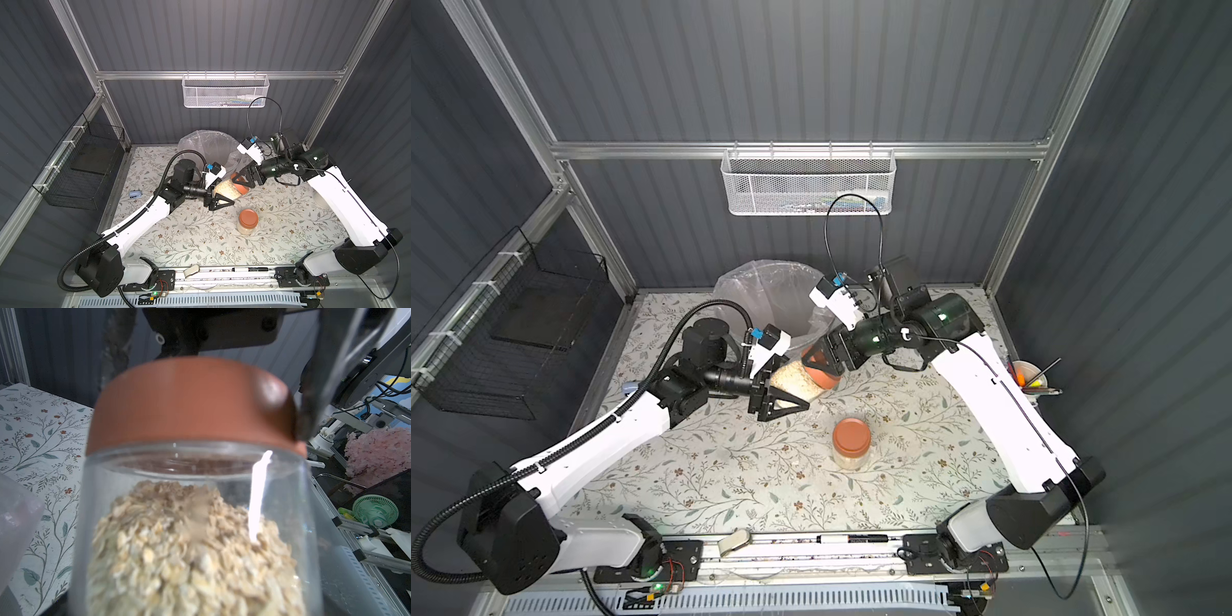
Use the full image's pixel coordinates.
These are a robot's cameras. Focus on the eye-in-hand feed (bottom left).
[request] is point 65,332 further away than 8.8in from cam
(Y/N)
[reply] Y.
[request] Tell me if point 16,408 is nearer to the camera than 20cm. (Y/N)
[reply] N.
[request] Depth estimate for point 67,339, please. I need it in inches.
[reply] It's about 19.7in away.
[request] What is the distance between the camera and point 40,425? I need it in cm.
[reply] Estimated at 45.3cm.
